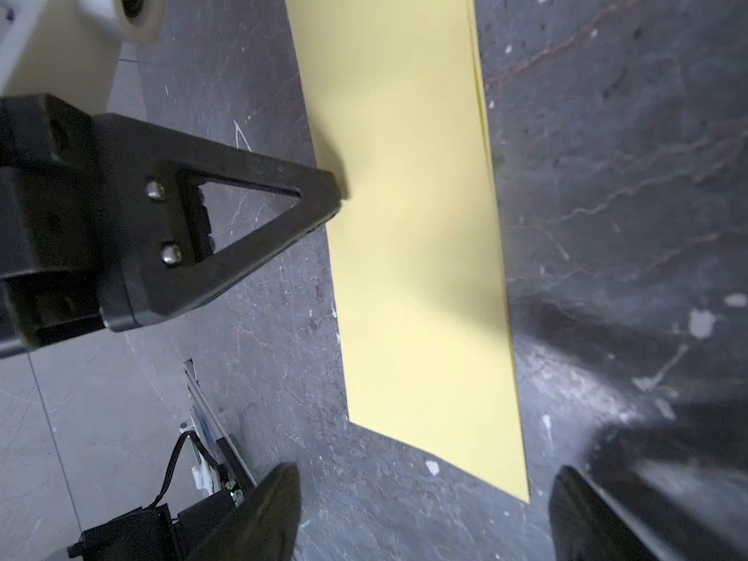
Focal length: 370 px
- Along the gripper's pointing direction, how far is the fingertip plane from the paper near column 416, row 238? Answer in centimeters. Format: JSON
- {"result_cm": 6}
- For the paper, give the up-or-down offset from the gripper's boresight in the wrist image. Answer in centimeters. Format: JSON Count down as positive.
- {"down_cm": -4}
